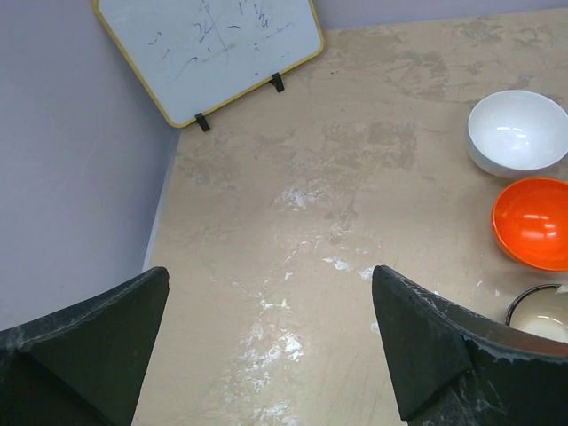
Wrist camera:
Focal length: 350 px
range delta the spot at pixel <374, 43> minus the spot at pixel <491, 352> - 54 cm
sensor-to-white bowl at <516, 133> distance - 46 cm
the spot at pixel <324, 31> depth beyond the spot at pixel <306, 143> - 9 cm
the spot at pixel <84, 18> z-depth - 46 cm
